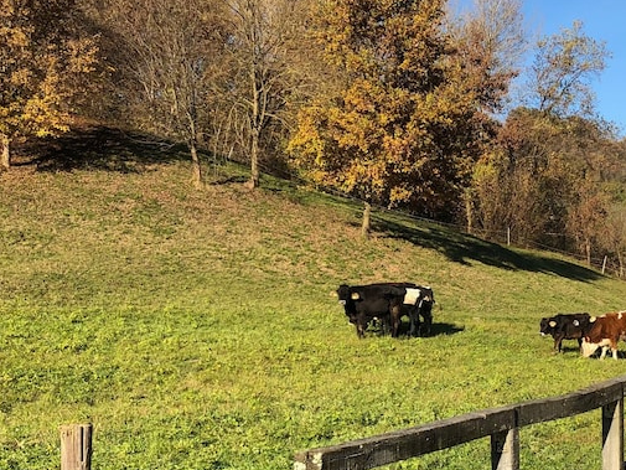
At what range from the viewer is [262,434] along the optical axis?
10.1m

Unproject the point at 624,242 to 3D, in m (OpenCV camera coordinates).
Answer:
(15.71, 0.26, 42.70)

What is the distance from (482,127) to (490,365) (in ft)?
69.2

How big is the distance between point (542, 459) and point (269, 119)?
3032 centimetres

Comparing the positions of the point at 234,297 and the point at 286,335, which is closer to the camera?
the point at 286,335

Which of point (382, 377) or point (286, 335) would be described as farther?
point (286, 335)

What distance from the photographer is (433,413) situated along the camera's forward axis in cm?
1077

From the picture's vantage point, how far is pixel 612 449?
496cm

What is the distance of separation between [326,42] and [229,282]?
32.9ft

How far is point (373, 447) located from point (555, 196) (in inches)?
1873

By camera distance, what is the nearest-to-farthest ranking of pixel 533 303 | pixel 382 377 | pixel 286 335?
pixel 382 377, pixel 286 335, pixel 533 303

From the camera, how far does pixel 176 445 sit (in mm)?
9605

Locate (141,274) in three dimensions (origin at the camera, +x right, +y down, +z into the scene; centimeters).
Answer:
(-410, 106, 2277)

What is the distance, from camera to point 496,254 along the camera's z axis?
3424cm

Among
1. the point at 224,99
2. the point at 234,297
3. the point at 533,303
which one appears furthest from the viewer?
the point at 224,99

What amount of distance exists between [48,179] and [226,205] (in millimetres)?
5465

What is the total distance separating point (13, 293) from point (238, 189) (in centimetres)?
1366

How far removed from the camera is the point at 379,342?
1684 cm

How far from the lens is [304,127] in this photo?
1145 inches

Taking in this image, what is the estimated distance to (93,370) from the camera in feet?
45.2

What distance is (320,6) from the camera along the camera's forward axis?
29.5 meters

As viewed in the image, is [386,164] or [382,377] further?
[386,164]

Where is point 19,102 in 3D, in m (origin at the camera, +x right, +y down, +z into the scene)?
(-8.72, -3.87, 29.62)
